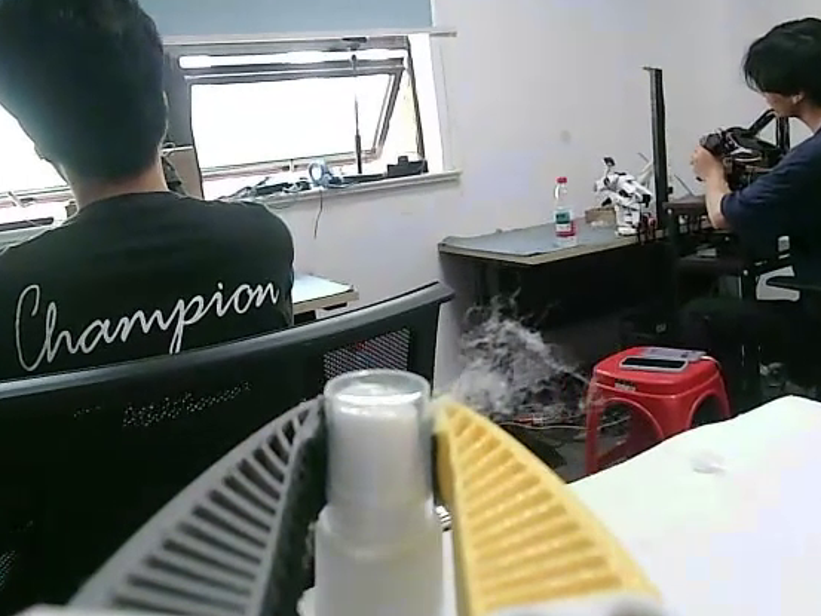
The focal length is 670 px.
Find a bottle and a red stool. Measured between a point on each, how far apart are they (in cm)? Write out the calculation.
Bottle: at (564, 218), depth ≈ 228.1 cm
Red stool: at (662, 401), depth ≈ 161.3 cm
Difference across the image ≈ 49.7 cm
Depth difference = 228.1 − 161.3 = 66.8 cm
Distance = √(difference across the image² + depth difference²) = √(49.7² + 66.8²) = 83.3 cm
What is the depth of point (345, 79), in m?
2.37
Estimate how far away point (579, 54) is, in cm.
261.6
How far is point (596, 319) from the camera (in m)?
2.56
